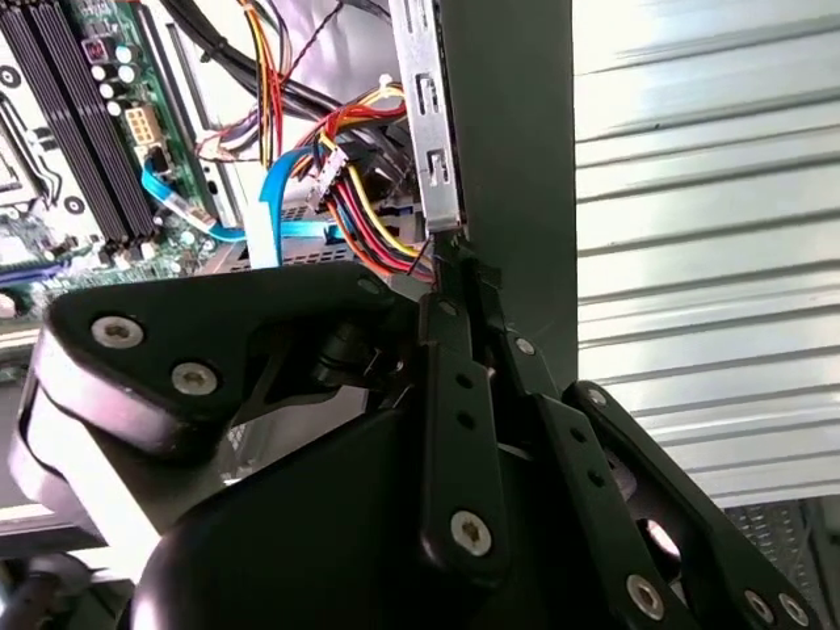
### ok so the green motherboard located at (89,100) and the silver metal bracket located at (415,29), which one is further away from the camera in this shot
green motherboard

